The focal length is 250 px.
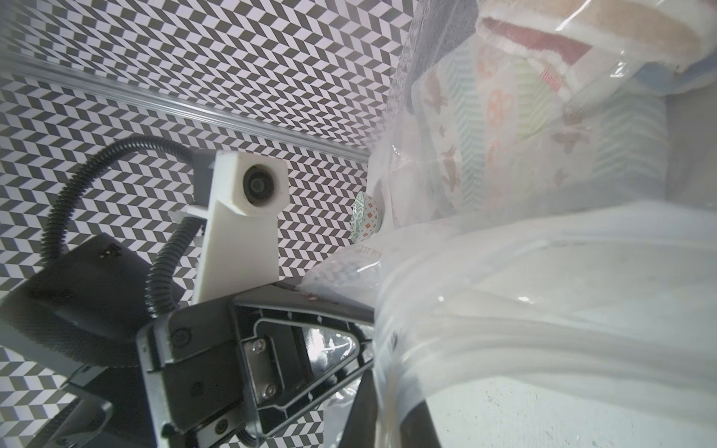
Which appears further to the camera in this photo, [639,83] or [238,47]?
[238,47]

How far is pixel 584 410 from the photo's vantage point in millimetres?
166

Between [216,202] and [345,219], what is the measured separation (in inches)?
28.00

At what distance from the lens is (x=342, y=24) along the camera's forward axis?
0.452 meters

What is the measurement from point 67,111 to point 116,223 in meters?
0.255

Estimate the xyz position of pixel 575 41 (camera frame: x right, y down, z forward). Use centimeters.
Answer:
(12.4, -9.9, 14.4)

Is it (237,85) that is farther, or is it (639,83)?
(237,85)

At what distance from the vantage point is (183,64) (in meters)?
0.553

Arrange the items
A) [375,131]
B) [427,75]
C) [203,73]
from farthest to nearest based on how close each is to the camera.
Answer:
1. [375,131]
2. [203,73]
3. [427,75]

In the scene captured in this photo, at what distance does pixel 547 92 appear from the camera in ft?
0.555

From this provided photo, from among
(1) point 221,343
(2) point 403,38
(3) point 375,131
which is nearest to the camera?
(1) point 221,343

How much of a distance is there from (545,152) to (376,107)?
0.557 metres

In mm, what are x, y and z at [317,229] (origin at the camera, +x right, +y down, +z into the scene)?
(-137, 11, 805)

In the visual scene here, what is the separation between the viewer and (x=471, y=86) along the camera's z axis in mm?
231

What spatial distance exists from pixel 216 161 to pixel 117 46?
0.650 metres

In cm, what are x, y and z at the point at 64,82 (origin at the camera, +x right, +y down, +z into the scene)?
(-67.5, -30.5, 57.1)

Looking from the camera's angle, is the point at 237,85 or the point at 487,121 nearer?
the point at 487,121

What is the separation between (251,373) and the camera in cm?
12.6

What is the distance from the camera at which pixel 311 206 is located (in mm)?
800

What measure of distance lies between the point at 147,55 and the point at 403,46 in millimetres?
537

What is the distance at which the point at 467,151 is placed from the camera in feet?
0.808

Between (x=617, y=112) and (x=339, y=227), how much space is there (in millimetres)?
727

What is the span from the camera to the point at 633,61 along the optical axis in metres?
0.128
